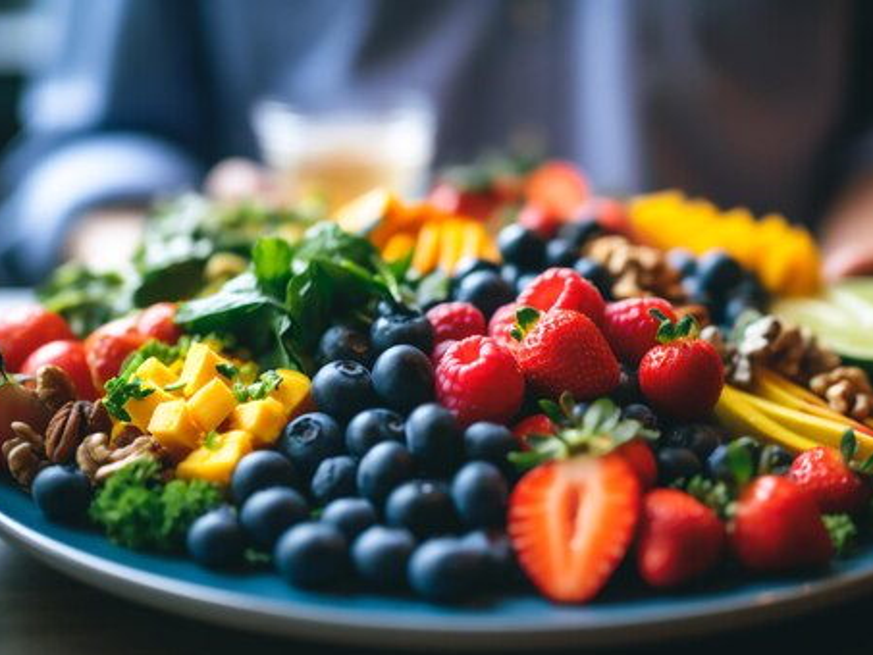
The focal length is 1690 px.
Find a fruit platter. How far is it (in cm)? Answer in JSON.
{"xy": [476, 420], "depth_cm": 40.2}
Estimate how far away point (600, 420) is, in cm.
38.3
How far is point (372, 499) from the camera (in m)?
0.385
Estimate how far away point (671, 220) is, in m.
0.590
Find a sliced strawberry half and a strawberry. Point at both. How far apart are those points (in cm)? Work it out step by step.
Sliced strawberry half: at (575, 524), depth: about 37.0 cm
Strawberry: at (681, 370), depth: about 40.9 cm
Difference across the image: about 4.3 cm
Depth difference = 40.9 - 37.0 = 3.9 cm
Total distance = sqrt(difference across the image^2 + depth difference^2) = sqrt(4.3^2 + 3.9^2) = 5.8 cm
